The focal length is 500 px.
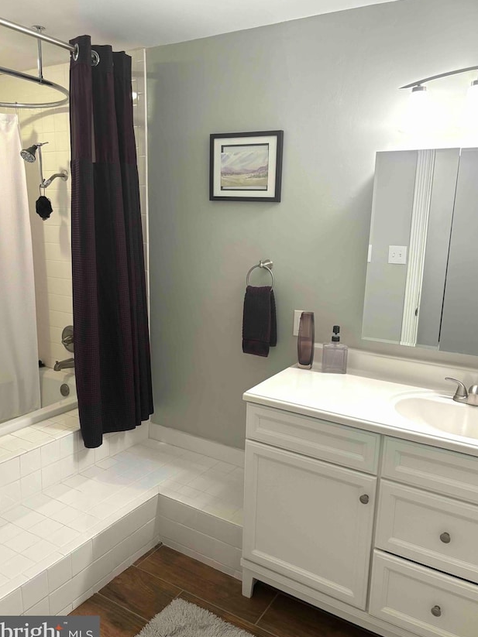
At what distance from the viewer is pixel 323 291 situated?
7.45 feet

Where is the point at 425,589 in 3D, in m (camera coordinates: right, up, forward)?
(0.60, -0.88, 1.63)

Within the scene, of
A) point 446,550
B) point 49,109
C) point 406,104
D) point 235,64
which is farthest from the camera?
point 49,109

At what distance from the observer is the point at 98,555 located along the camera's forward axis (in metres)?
2.06

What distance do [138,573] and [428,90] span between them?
2300 mm

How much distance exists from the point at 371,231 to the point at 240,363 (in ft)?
3.05

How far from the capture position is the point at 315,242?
2.25 meters

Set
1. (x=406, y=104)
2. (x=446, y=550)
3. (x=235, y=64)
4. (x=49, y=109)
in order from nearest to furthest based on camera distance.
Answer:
(x=446, y=550)
(x=406, y=104)
(x=235, y=64)
(x=49, y=109)

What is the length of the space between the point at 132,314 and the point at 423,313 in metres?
1.39

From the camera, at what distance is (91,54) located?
226 cm

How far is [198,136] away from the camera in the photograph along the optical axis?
98.6 inches

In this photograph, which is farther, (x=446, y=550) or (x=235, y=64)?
(x=235, y=64)

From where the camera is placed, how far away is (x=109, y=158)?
7.71 ft

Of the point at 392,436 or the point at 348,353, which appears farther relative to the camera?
the point at 348,353

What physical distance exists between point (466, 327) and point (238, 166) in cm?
124

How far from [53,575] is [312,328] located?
4.57ft

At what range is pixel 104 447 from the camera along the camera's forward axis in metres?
2.67

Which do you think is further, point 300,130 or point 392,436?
point 300,130

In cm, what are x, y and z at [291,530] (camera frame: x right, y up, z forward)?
(20, -79, 186)

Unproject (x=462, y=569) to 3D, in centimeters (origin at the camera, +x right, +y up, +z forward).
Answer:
(69, -78, 155)

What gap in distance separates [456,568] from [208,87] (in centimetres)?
224

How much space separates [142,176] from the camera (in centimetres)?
270

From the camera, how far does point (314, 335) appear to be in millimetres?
2325
